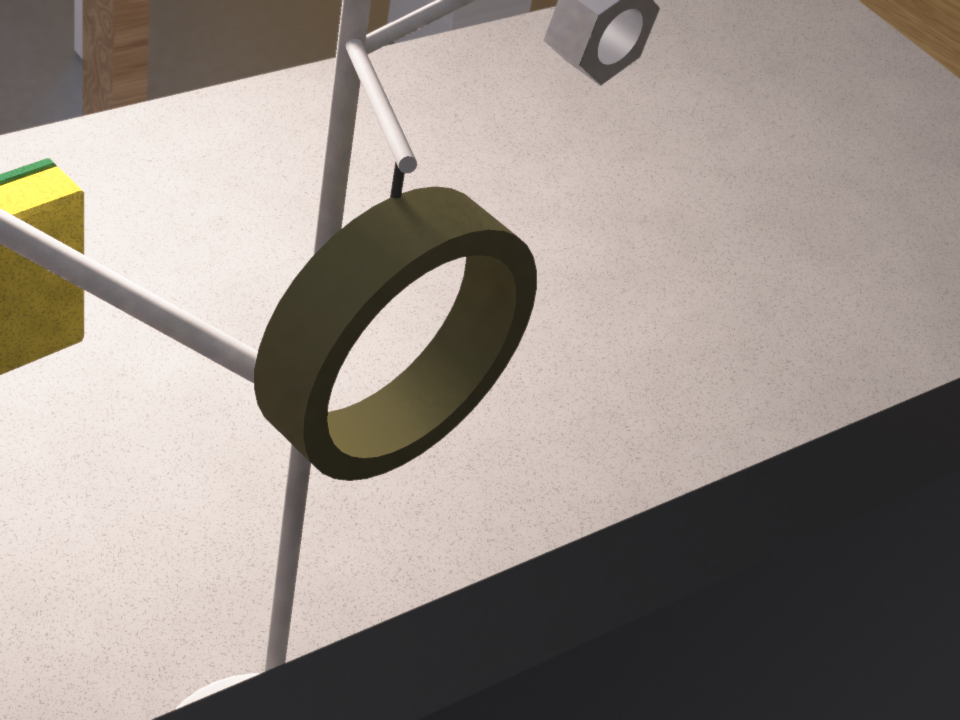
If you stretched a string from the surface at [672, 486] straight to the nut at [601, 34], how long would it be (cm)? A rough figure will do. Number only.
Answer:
44
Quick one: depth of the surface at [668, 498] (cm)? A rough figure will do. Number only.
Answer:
105
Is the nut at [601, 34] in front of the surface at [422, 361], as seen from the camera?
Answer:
No
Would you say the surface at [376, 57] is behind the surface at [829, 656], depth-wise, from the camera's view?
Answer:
Yes
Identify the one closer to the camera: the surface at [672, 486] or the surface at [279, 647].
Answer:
surface at [279, 647]
